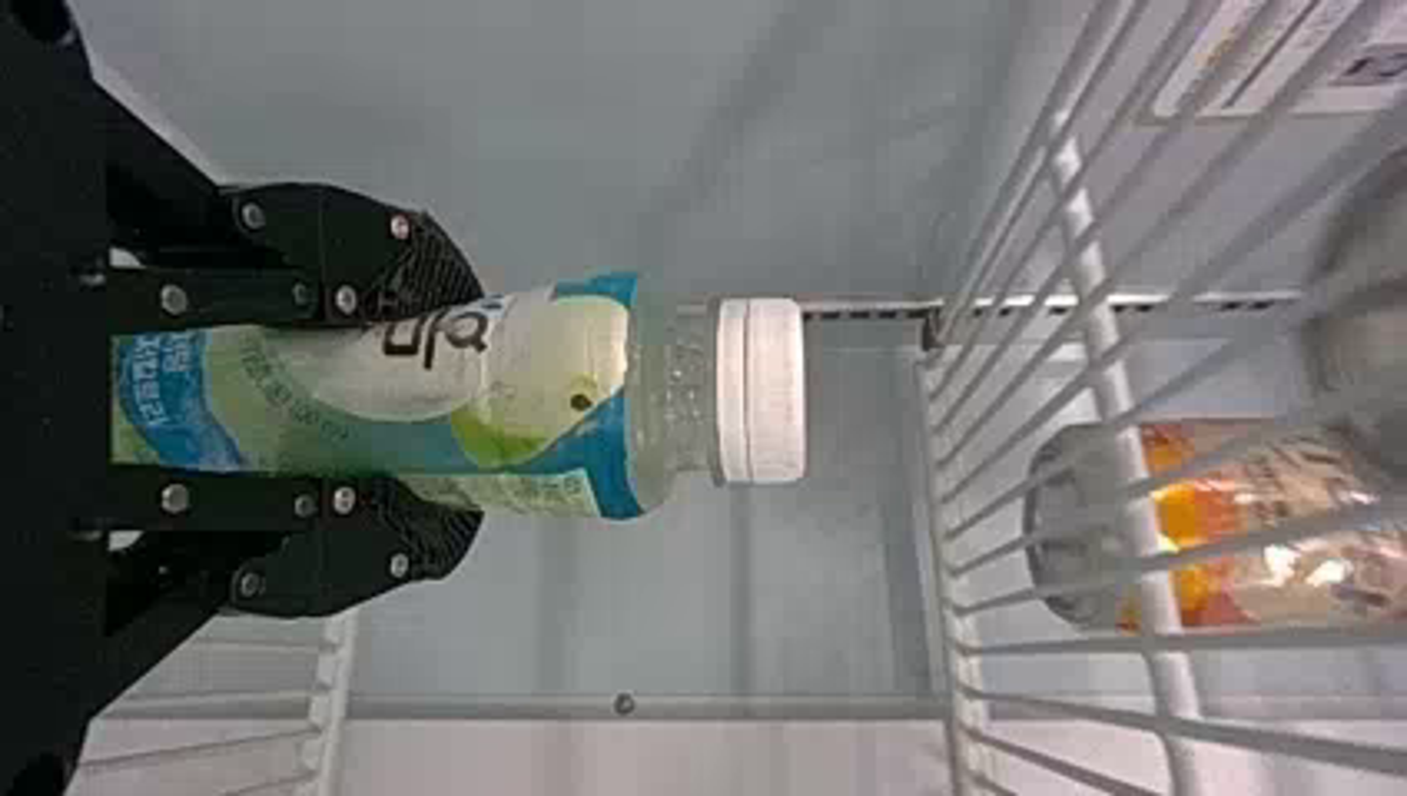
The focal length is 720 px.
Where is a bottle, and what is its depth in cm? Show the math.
Location: (539, 399)
Edges: (459, 306), (459, 505)
Size in the image = 505 − 306 = 199 px
Real size ≈ 4.3 cm
Depth = focal length × real size / size in the image = 720 × 4.3 / 199 = 15.6 cm
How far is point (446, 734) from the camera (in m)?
0.325
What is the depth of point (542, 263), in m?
0.321
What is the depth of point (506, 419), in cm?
14.3
